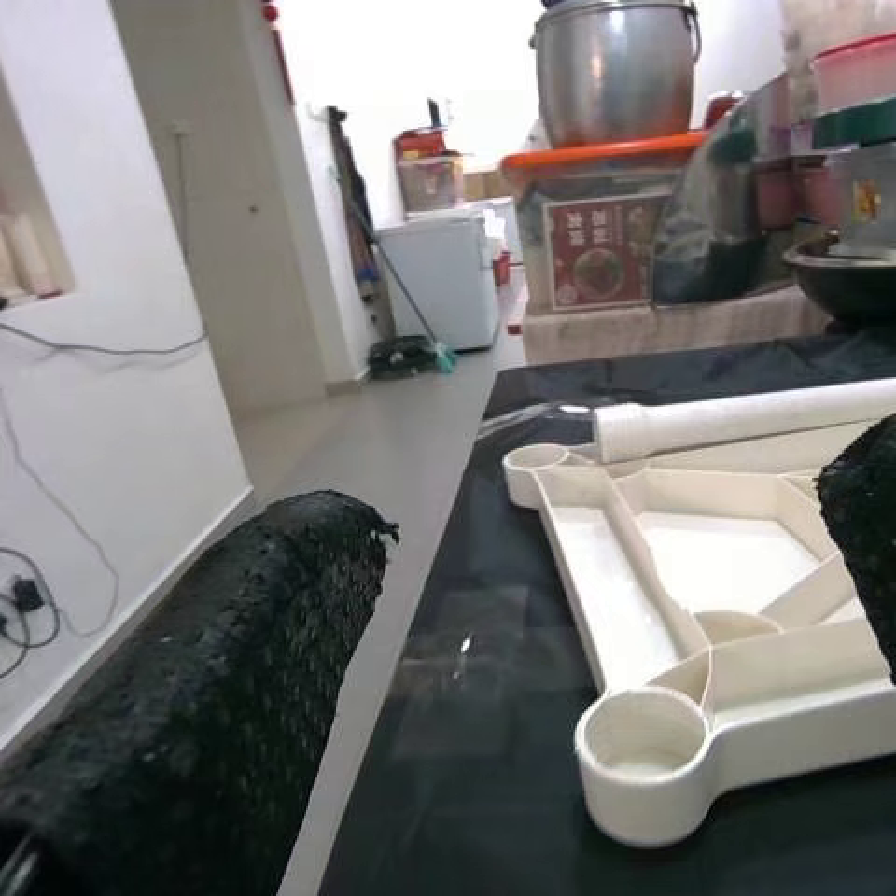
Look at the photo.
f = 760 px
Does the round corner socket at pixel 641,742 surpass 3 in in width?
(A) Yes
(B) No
B
